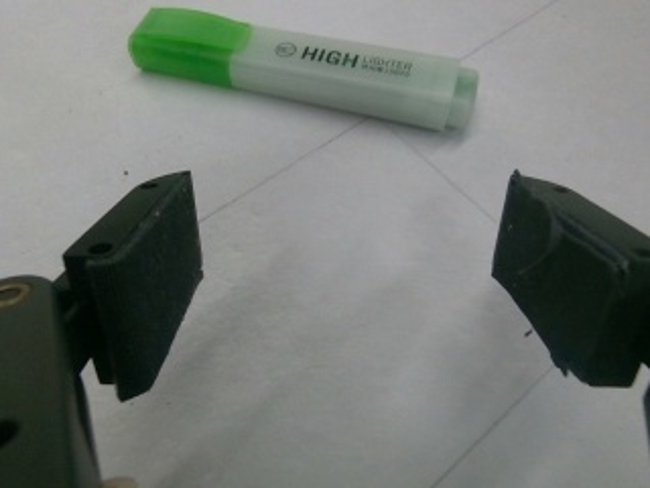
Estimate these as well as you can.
depth to the green highlighter	14 cm
the green highlighter breadth	2 cm
real length of the green highlighter	12 cm
